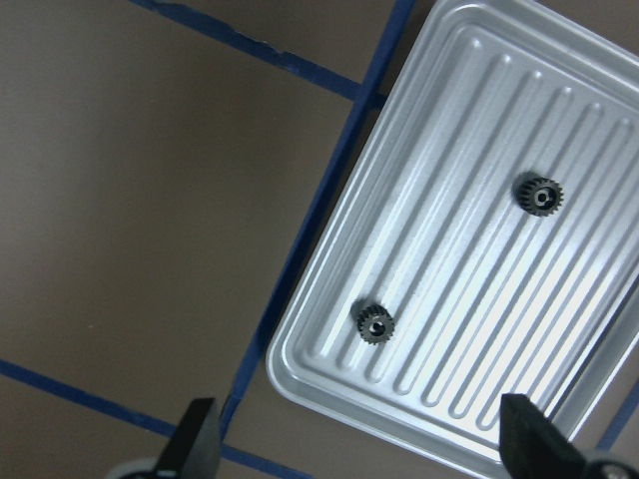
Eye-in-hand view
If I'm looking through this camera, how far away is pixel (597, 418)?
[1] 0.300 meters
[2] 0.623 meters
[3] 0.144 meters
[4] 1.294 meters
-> 1
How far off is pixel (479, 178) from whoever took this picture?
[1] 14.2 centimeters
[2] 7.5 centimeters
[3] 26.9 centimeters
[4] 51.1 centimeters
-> 3
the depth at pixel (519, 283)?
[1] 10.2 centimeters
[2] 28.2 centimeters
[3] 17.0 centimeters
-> 2
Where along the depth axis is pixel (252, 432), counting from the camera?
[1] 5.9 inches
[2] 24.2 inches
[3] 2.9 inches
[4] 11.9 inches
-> 4
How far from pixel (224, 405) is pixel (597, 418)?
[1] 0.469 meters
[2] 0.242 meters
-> 2
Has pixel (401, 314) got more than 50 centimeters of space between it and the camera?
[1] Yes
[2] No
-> 2
